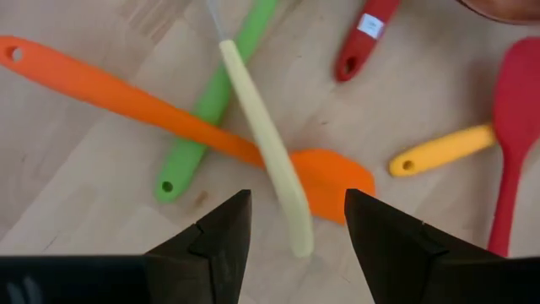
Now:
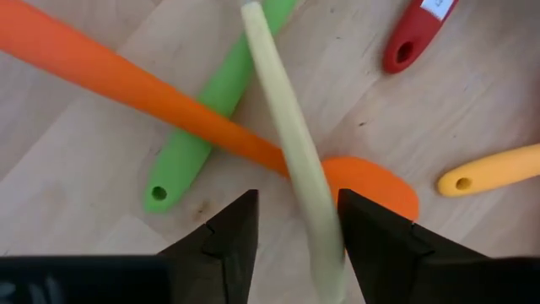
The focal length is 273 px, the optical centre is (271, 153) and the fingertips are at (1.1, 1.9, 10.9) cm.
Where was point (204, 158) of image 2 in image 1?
[200, 157]
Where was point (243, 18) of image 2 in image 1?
[221, 51]
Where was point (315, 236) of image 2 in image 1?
[287, 217]
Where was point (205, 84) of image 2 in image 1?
[198, 99]
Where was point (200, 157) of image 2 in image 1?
[196, 157]
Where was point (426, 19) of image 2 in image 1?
[363, 38]
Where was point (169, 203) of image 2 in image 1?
[175, 194]
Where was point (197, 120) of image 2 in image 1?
[193, 128]
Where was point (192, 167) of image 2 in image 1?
[191, 165]
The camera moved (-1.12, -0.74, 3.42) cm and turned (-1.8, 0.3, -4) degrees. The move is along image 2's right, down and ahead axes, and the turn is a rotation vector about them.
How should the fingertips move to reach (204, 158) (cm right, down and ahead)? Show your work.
In image 1: (200, 157)
Lens distortion: small
Without the rotation = (200, 157) rotated by (1.8, -0.3, 4) degrees = (199, 143)
Parallax in y = 143 - 158 = -15 px
Pixels from centre = 143 - 153 = -10 px
Depth = (focal length * move down - pixels from centre * move ahead) / parallax = (273 * (-0.74) - (-10) * 3.42) / (-15) = (-202.02 - (-34.2)) / (-15) = -167.82 / (-15) = 11.2 cm
Right of the camera = (x - centre x) * depth / focal length = (204 - 271) * 11.2 / 273 = -2.7 cm
Down from the camera = (y - centre y) * depth / focal length = (158 - 153) * 11.2 / 273 = 0.2 cm
From the fingertips = (right, down, depth) - fingertips = (-2.7, 0.2, 11.2) - (1.1, 1.9, 10.9) = (-3.8, -1.7, 0.3) cm
Between the fingers? maybe
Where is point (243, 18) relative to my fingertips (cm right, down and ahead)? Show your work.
In image 1: (221, 51)
Lens distortion: small
Without the rotation = (221, 51) rotated by (1.8, -0.3, 4) degrees = (227, 38)
Parallax in y = 38 - 18 = 20 px
Pixels from centre = 38 - 153 = -115 px
Depth = (focal length * move down - pixels from centre * move ahead) / parallax = (273 * (-0.74) - (-115) * 3.42) / 20 = (-202.02 - (-393.3)) / 20 = 191.28 / 20 = 9.6 cm
Right of the camera = (x - centre x) * depth / focal length = (243 - 271) * 9.6 / 273 = -1.0 cm
Down from the camera = (y - centre y) * depth / focal length = (18 - 153) * 9.6 / 273 = -4.7 cm
From the fingertips = (right, down, depth) - fingertips = (-1.0, -4.7, 9.6) - (1.1, 1.9, 10.9) = (-2.1, -6.6, -1.3) cm
Between the fingers? no
